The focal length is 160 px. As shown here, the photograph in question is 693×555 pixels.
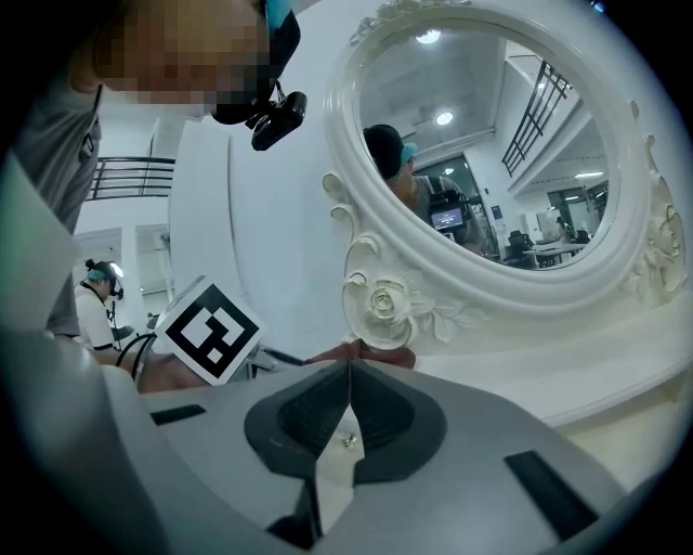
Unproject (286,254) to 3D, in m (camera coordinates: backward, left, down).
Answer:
(-0.414, 0.175, -0.073)

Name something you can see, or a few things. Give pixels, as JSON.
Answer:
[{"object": "mirror", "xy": [476, 152]}]

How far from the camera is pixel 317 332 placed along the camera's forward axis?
0.40 metres

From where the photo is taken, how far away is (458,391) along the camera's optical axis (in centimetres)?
6.1

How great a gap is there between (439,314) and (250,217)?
23.98 inches

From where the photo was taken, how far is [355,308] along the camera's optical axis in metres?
0.28

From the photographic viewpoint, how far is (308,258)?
37.4 centimetres

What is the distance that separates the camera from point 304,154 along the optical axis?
330mm

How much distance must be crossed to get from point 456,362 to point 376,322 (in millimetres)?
132

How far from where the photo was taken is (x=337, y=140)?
23.5 centimetres

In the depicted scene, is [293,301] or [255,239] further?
[255,239]

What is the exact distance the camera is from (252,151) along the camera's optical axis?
1.480 feet

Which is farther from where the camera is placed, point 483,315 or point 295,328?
point 295,328

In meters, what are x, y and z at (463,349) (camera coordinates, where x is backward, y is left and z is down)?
(-0.197, -0.158, 0.096)

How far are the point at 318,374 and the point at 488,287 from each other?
0.20 meters

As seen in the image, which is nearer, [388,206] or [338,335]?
[388,206]

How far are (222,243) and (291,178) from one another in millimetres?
414

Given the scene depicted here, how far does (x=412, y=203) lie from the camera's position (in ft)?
0.72
